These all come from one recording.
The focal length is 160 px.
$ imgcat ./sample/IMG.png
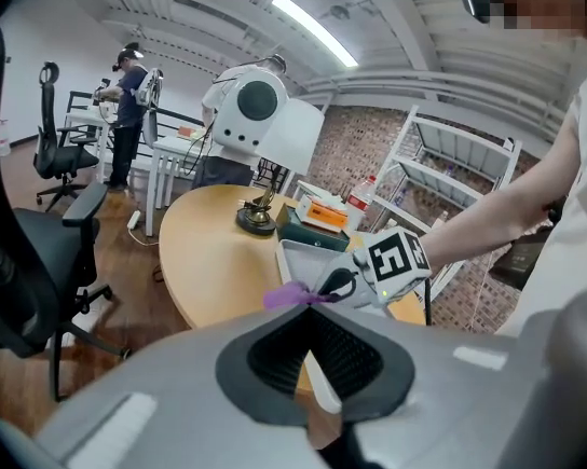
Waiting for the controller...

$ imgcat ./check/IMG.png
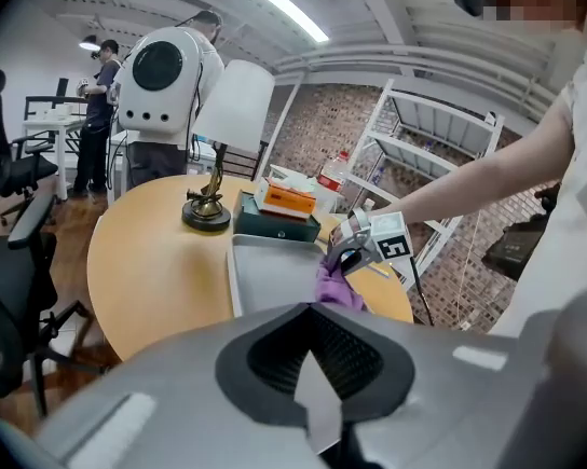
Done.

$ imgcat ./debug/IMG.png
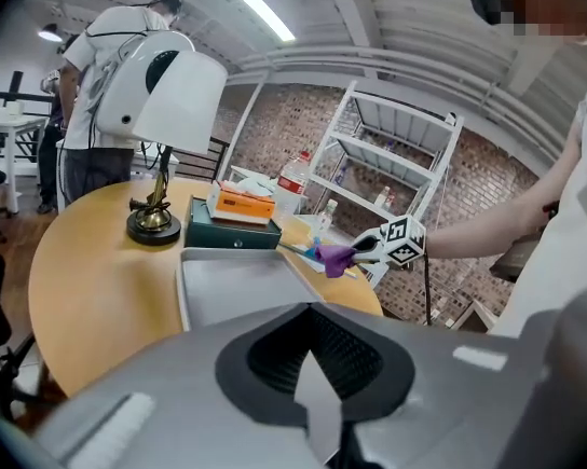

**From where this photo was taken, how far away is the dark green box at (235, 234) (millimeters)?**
377

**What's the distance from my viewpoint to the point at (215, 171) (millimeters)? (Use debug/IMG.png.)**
2612

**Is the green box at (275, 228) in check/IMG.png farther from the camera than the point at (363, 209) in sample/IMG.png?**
No

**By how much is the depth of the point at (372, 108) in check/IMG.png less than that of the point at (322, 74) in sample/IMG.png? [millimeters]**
670

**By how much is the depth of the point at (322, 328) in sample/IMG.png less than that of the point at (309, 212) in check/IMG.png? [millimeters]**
384

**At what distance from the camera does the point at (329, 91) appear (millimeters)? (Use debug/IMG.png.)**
1709

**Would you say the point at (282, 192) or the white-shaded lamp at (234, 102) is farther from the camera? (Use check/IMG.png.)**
point at (282, 192)

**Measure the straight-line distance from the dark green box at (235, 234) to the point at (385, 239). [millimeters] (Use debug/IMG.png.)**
341

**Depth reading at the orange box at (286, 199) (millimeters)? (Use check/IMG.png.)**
424

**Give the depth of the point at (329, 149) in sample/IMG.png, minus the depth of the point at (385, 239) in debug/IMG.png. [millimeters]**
2217

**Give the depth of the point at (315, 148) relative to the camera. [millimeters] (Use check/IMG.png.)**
2220

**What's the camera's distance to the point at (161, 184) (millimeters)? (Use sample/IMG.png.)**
1313

